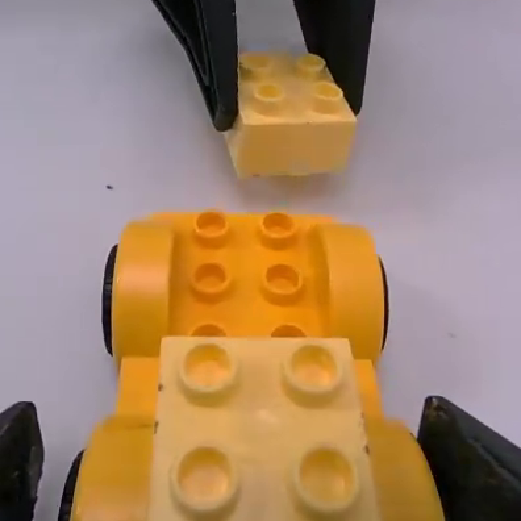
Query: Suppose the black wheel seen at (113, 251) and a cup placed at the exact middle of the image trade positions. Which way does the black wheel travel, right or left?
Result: right
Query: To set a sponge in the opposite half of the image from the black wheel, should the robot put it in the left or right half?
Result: right
